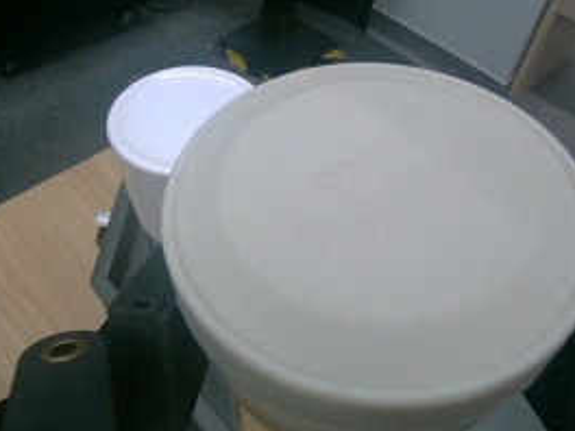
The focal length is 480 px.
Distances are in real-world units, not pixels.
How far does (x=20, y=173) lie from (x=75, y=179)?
0.92m

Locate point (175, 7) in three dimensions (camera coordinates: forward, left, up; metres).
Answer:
(1.743, 0.402, 0.751)

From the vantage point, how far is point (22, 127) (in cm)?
134.0

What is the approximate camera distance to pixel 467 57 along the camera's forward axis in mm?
1452

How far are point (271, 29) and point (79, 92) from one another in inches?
23.92

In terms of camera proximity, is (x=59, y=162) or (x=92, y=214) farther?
(x=59, y=162)

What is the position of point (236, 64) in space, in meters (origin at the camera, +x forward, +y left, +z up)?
(1.527, 0.160, 0.482)

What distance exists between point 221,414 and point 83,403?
7.37 inches

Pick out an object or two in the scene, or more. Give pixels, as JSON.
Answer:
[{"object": "lid", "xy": [384, 234]}]

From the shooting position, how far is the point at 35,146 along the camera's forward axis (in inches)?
51.02

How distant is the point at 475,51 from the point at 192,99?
1.46 metres

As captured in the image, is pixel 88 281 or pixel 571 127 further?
pixel 571 127

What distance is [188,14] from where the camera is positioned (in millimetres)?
1719

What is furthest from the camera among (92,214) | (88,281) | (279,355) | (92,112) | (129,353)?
(92,112)

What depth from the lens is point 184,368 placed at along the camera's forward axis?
7.4cm

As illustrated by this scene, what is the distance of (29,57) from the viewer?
150.5 cm

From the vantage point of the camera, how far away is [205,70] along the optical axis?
17.9 cm

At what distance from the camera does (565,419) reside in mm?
70
